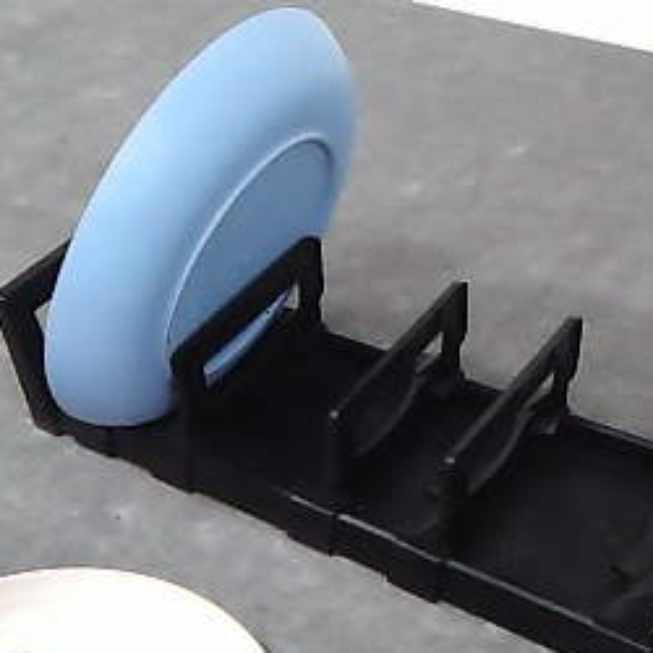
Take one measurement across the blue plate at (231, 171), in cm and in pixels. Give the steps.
Physical size ≈ 18.1 cm
Opposite edges: (50, 384), (339, 50)
Size in the image = √((339 − 50)² + (384 − 50)²) = 442 px
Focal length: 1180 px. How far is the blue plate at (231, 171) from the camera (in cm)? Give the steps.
Depth = focal length × physical size / size in the image = 1180 × 18.1 / 442 = 48.3 cm
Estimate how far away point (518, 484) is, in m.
0.52
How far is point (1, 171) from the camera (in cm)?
77.5
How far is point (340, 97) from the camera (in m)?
0.50
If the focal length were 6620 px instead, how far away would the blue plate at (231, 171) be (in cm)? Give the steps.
Depth = focal length × physical size / size in the image = 6620 × 18.1 / 442 = 271.1 cm
